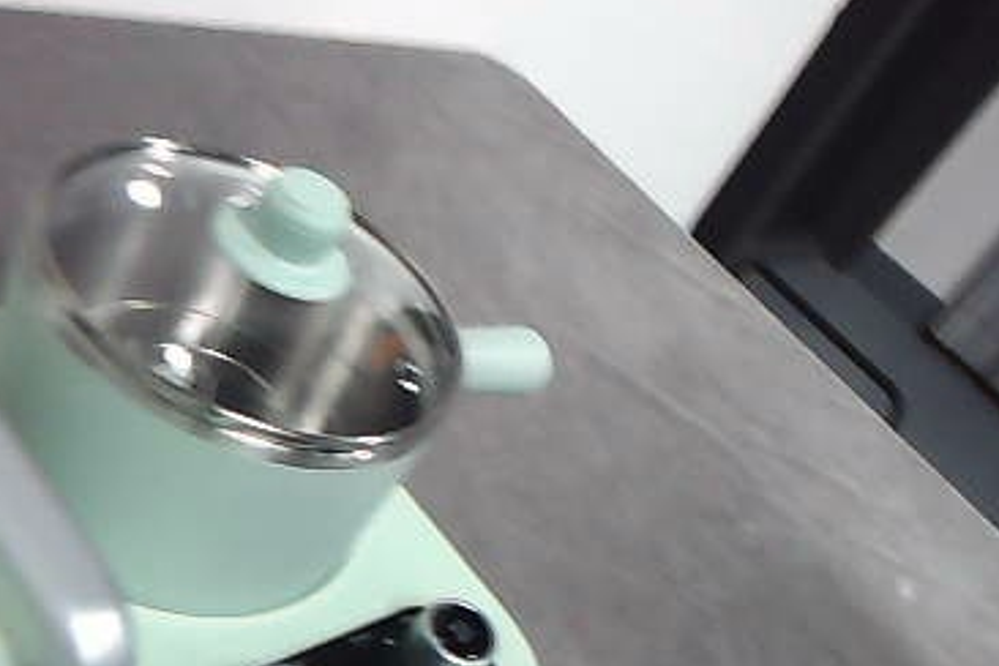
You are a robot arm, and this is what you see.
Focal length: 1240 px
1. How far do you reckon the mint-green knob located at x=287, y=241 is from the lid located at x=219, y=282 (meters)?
0.044
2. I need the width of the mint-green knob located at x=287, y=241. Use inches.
1.7
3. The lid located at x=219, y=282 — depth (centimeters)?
44.1
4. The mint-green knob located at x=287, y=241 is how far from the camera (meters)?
0.410
